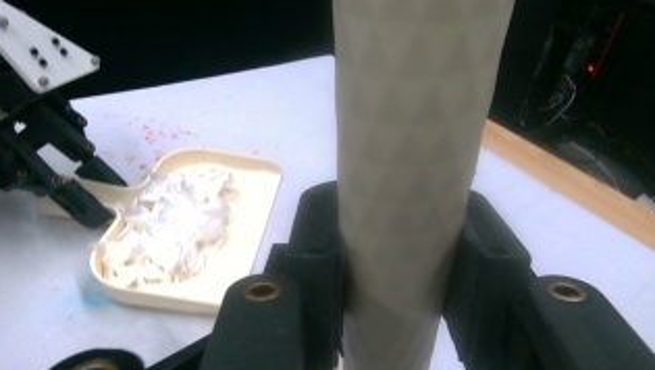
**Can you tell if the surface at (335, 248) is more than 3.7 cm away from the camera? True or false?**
True.

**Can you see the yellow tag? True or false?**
False.

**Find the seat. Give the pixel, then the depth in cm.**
I can't tell, because I don't see any seat.

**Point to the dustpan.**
(186, 231)

